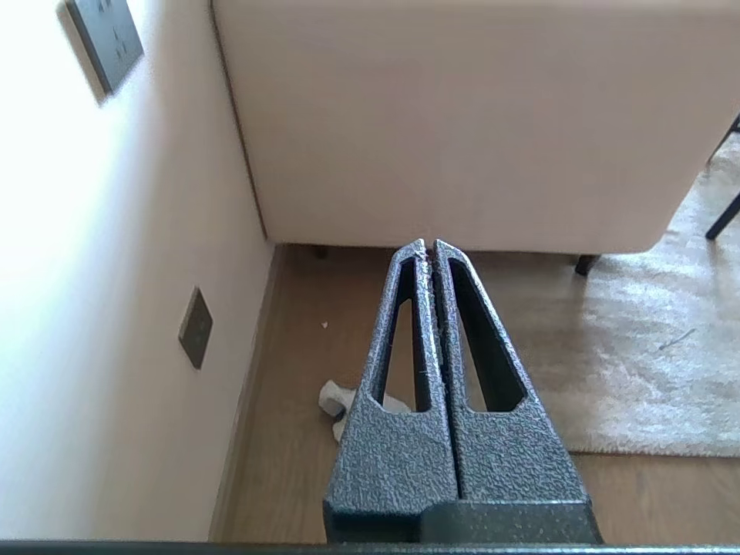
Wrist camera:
**For this image, is the camera closer to the spot at x=647, y=93 or not, when compared with the cloth at x=331, y=399? (yes/no)**
Yes

**How do the spot at x=228, y=243 and the spot at x=699, y=375 compare, which is closer to the camera?**
The spot at x=228, y=243

**If I'm looking through this camera, how far away is the spot at x=270, y=275? Answer in m.**
Roughly 1.123 metres

**From the camera's point of view, is the spot at x=585, y=126 more than 2 metres away? (yes/no)**
No

**Using depth, how far is the spot at x=270, y=275 from the spot at x=585, y=126? Answer in m.**
Roughly 0.696 metres

